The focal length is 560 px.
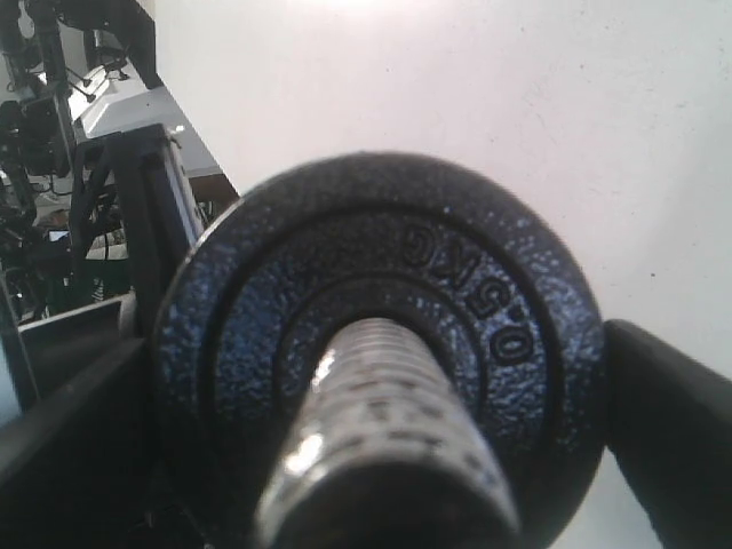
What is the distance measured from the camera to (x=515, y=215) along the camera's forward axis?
9.5 centimetres

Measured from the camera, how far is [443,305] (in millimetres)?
97

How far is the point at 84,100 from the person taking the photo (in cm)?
174.5

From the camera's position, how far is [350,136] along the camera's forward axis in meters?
0.408

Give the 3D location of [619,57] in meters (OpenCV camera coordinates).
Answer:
(0.100, -0.076, 0.225)

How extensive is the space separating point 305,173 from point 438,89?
245mm

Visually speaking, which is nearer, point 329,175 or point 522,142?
point 329,175

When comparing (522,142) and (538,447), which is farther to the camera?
(522,142)

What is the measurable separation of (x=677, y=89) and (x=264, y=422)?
191 mm

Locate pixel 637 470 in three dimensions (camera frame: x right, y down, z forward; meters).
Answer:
(0.045, 0.037, 0.094)

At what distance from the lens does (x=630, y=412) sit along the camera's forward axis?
0.095 meters

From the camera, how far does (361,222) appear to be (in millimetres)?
95

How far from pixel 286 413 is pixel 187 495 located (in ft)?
0.072

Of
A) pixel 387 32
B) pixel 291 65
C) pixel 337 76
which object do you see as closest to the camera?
pixel 387 32

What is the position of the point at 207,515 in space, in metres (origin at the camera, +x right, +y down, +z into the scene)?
(-0.027, 0.046, 0.099)

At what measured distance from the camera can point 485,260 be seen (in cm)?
9.6

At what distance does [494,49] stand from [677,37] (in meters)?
0.093

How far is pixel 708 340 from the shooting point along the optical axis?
0.663ft

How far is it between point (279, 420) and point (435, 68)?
0.873 feet

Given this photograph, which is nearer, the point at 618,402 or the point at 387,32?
the point at 618,402

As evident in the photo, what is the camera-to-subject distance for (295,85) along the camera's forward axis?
1.577ft

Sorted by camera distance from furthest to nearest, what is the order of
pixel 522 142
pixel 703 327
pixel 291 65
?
pixel 291 65, pixel 522 142, pixel 703 327

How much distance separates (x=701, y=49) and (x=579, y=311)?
15.2 centimetres
